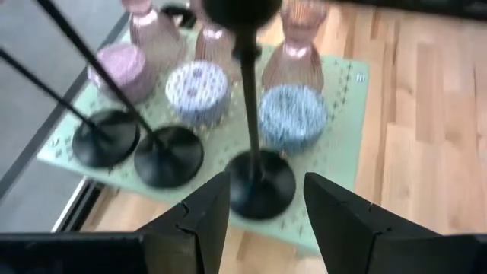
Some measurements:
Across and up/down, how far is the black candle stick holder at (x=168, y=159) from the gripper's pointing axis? 80 millimetres left and 38 millimetres down
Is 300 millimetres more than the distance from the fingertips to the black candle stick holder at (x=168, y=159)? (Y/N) Y
